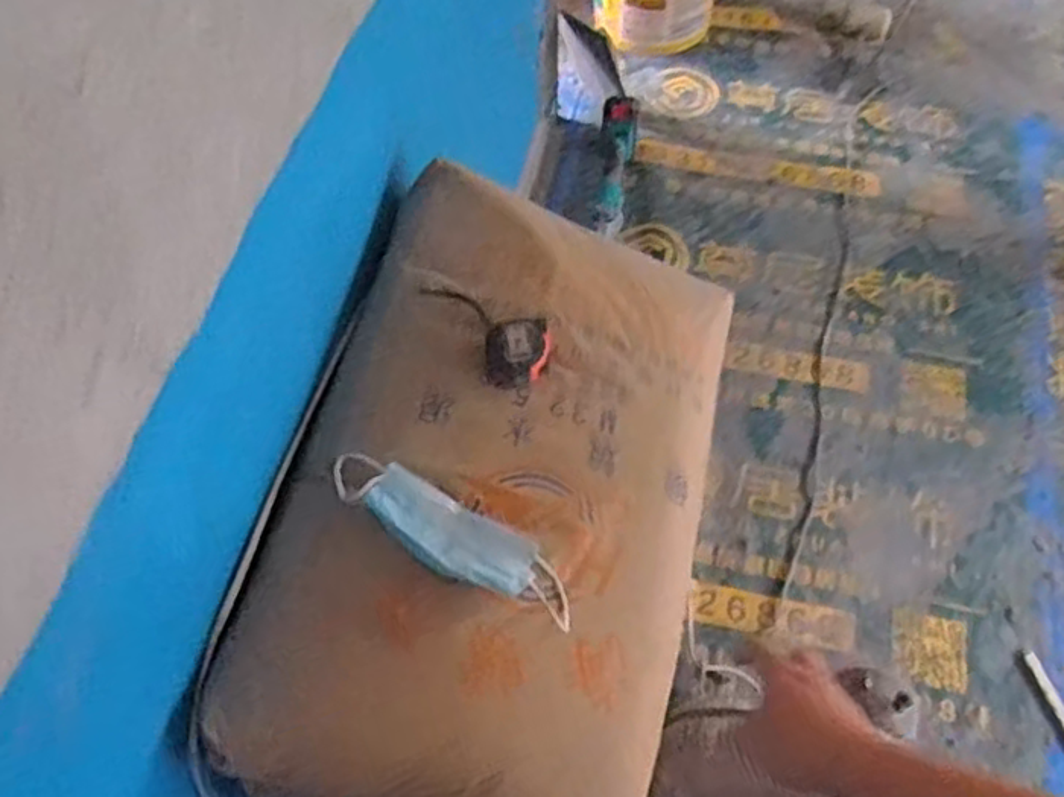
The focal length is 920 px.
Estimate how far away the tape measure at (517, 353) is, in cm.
91.6
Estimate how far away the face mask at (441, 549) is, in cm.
83.5
